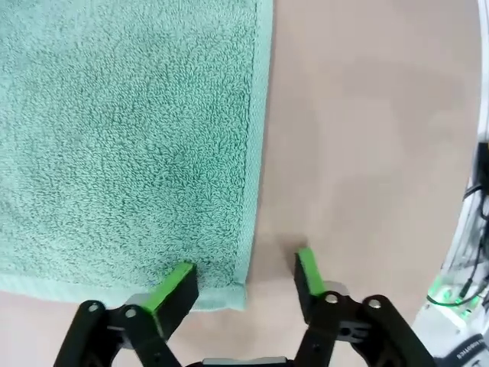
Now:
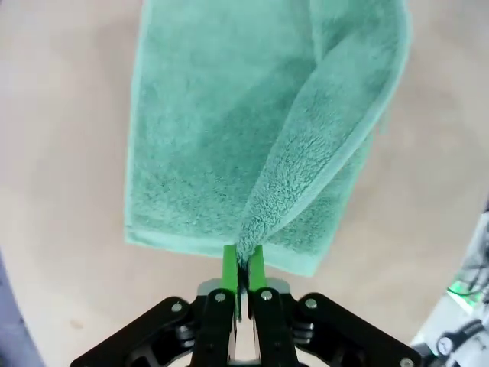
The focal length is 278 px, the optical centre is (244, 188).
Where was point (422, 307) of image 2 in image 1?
hidden
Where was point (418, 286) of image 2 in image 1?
hidden
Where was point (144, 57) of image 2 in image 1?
out of view
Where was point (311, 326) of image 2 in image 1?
on the gripper
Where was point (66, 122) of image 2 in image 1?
out of view
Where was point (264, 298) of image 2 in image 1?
on the gripper
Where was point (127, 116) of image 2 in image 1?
out of view
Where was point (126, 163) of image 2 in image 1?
out of view
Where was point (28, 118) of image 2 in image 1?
out of view
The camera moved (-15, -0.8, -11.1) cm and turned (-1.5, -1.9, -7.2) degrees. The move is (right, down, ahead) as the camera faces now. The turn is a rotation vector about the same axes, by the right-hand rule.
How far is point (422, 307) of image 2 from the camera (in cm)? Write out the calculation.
Match in image 1: hidden, so can't triangulate
Estimated depth ≈ 31.0 cm
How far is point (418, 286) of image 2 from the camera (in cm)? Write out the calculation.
Match in image 1: hidden, so can't triangulate
Estimated depth ≈ 29.3 cm
